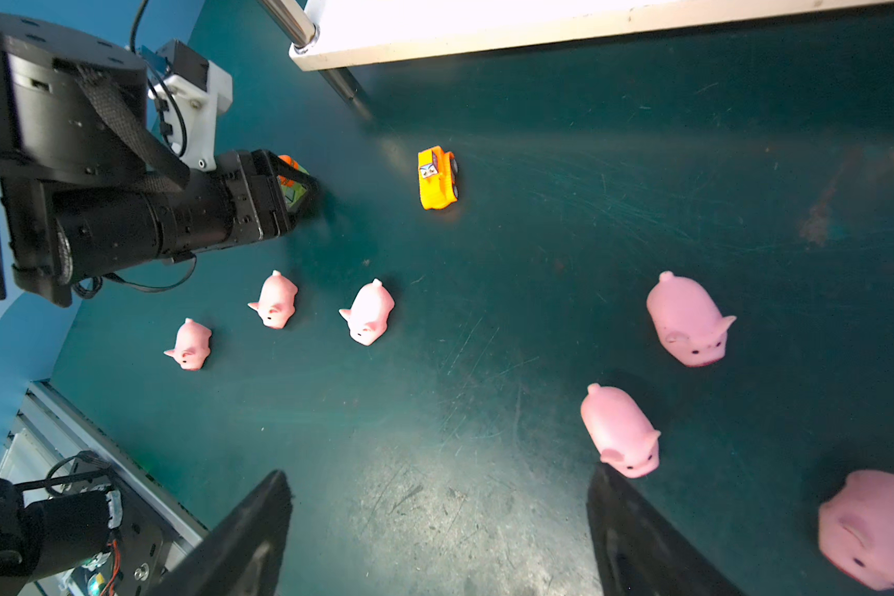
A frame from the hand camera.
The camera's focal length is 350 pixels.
Along the gripper's pointing direction, would the small pink plastic pig near (626, 438) lie beyond a 0.1m advance? Write 1 for yes and 0 for no.
=> 0
Along the gripper's pointing direction, would the corner pig near (189, 352) lie beyond a 0.1m advance? Write 1 for yes and 0 for no.
=> 1
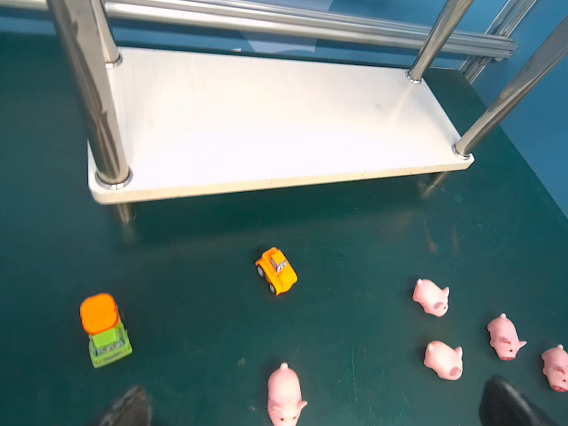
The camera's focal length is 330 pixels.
Along the gripper's pointing direction, would the small pink plastic pig near (285, 400) lie beyond a 0.17m advance? Write 1 for yes and 0 for no.
=> 0
Along the gripper's pointing direction, would the small orange plastic toy car near (275, 268) lie beyond a 0.1m advance? Write 1 for yes and 0 for no.
=> 1
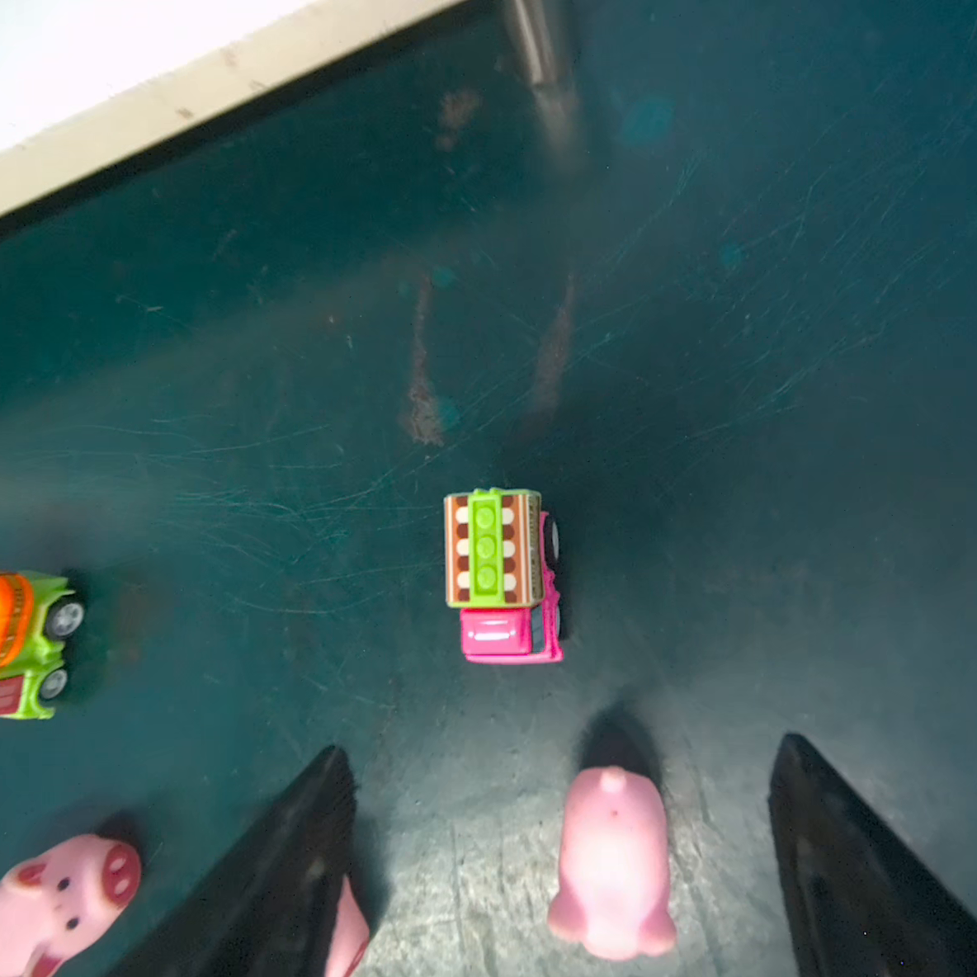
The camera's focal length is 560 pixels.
Along the gripper's pointing direction, would the small pink plastic pig near (612, 902) lie beyond a 0.04m advance? Write 1 for yes and 0 for no.
=> 0
